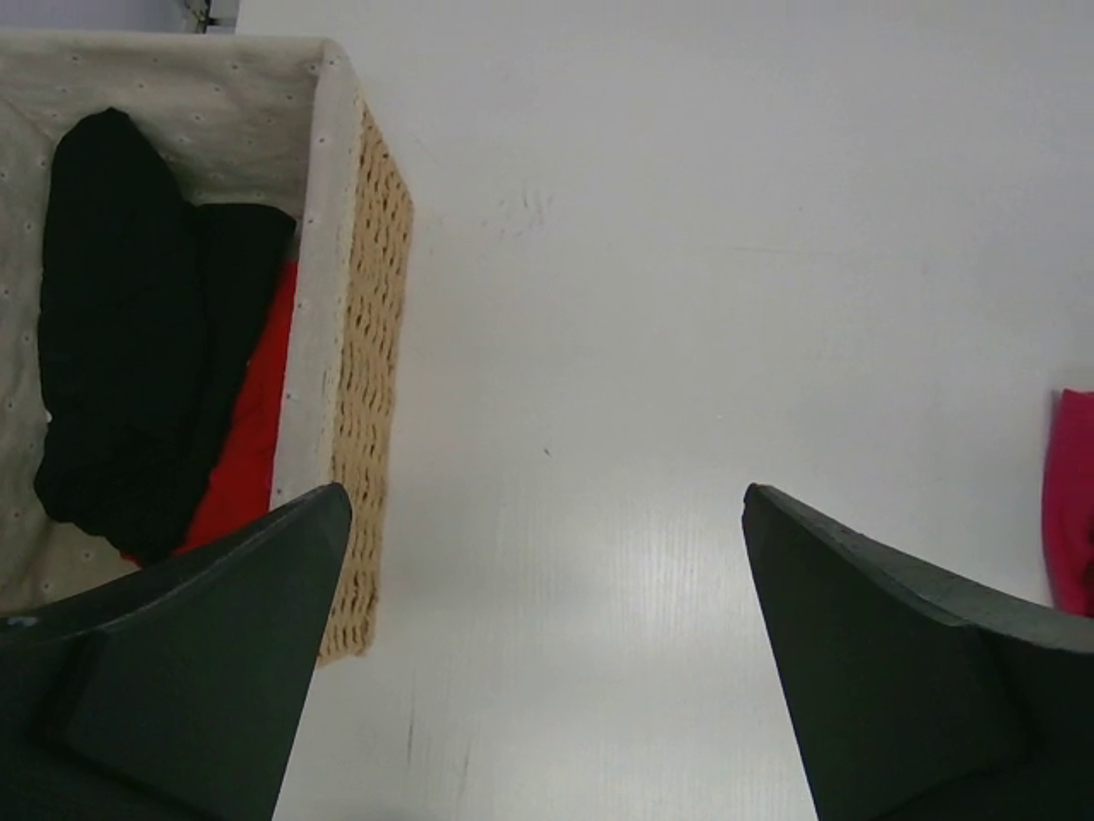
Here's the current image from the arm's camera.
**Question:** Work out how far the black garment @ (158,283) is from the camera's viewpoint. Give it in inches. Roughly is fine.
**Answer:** 17in.

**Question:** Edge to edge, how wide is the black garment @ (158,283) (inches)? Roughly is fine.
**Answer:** 6in.

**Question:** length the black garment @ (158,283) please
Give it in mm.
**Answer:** 241mm.

